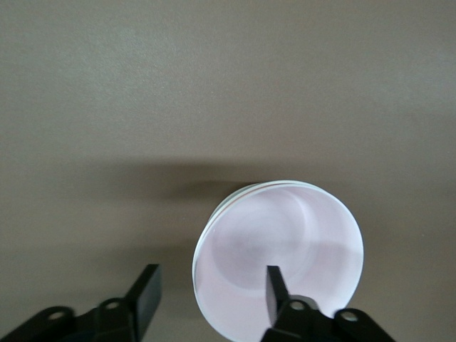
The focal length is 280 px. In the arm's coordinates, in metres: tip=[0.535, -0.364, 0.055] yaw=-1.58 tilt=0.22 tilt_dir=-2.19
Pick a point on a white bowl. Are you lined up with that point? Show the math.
White bowl: pixel (229, 202)
Where the gripper would land: (204, 240)
Gap right in the picture: about 0.018 m
Gap up in the picture: about 0.034 m
Picture right, in the arm's axes = (cos(yaw), sin(yaw)) = (cos(-1.58), sin(-1.58)) = (-0.009, -1.000)
Picture up, in the arm's axes = (-sin(yaw), cos(yaw)) = (1.000, -0.009)
Move = gap right * picture right + gap up * picture up = 0.018 * (-0.009, -1.000) + 0.034 * (1.000, -0.009) = (0.034, -0.018) m
Goal = tip + move = (0.535, -0.364) + (0.034, -0.018) = (0.569, -0.382) m
Length of the move = sqrt(0.034^2 + (-0.018)^2) = 0.038 m
Lined up (within 0.02 m)? 0.038 >= 0.02, so no
